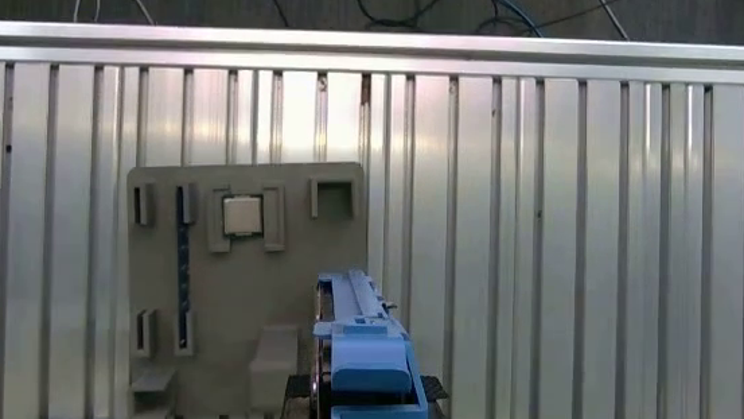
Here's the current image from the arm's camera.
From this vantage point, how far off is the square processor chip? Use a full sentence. Judging by eye, the square processor chip is 460 millimeters from the camera.
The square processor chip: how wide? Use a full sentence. The true width of the square processor chip is 32 millimeters.
